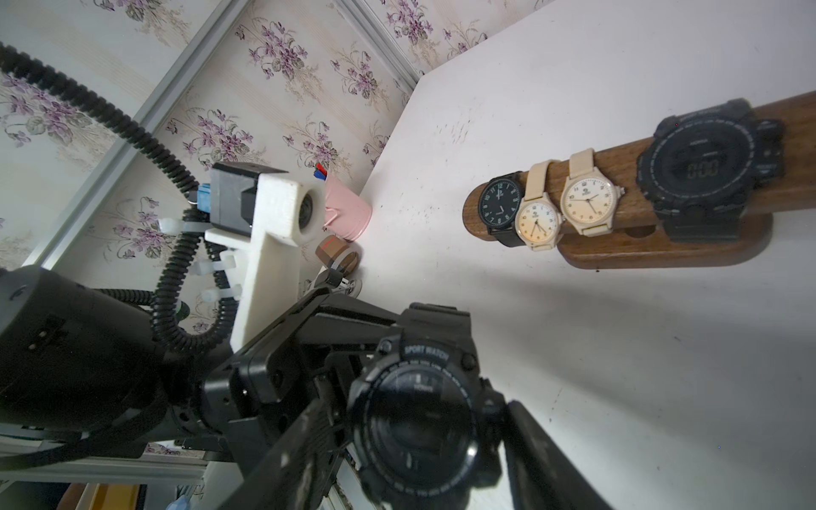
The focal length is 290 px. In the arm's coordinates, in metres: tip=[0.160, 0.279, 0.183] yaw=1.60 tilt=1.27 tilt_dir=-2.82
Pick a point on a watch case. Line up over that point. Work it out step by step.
Watch case: at (419, 419)
Spot straight below the gripper: (412, 416)
Gap right in the image ~ 0.005 m
Gap up in the image ~ -0.002 m
Image right, in the arm's axes = (cos(yaw), sin(yaw)) = (cos(1.60), sin(1.60)) = (-0.029, 1.000)
Image up, in the arm's axes = (-sin(yaw), cos(yaw)) = (-1.000, -0.029)
Move = gap right * image right + gap up * image up = 0.005 * (-0.029, 1.000) + (-0.002) * (-1.000, -0.029) = (0.002, 0.005) m
Goal = tip + move = (0.160, 0.279) + (0.002, 0.005) = (0.162, 0.284) m
Distance to move = sqrt(0.002**2 + 0.005**2) = 0.005 m
Already lined up (within 0.02 m)? 0.005 < 0.02, so yes
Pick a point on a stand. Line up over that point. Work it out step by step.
Stand: at (617, 159)
Spot straight below the gripper: (412, 416)
Gap right in the image ~ 0.097 m
Gap up in the image ~ 0.145 m
Image right, in the arm's axes = (cos(yaw), sin(yaw)) = (cos(1.60), sin(1.60)) = (-0.029, 1.000)
Image up, in the arm's axes = (-sin(yaw), cos(yaw)) = (-1.000, -0.029)
Move = gap right * image right + gap up * image up = 0.097 * (-0.029, 1.000) + 0.145 * (-1.000, -0.029) = (-0.148, 0.093) m
Goal = tip + move = (0.160, 0.279) + (-0.148, 0.093) = (0.012, 0.372) m
Distance to move = sqrt((-0.148)**2 + 0.093**2) = 0.175 m
Already lined up (within 0.02 m)? 0.175 >= 0.02, so no
